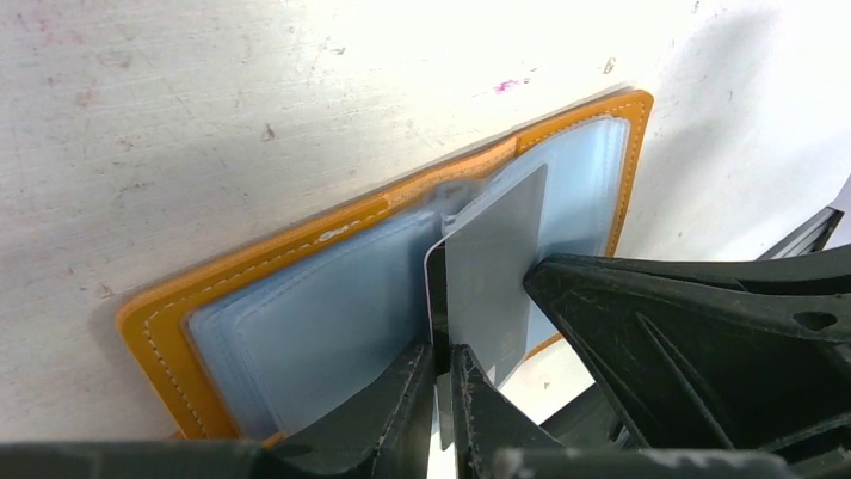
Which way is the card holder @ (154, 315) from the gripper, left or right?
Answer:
For alignment with the card holder @ (154, 315), the direction of travel is left.
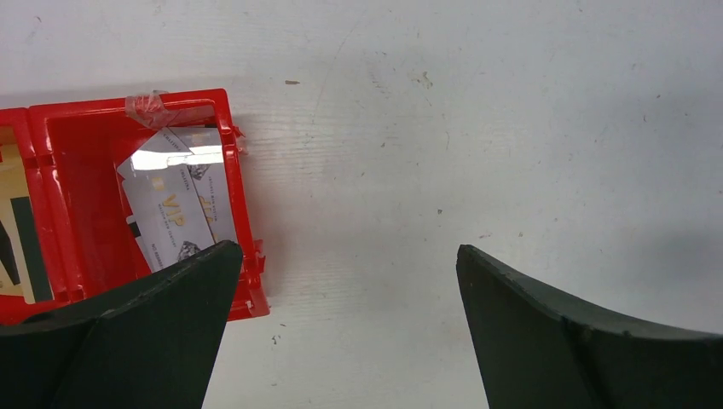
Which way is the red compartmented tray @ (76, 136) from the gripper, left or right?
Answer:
For alignment with the red compartmented tray @ (76, 136), the direction of travel is left.
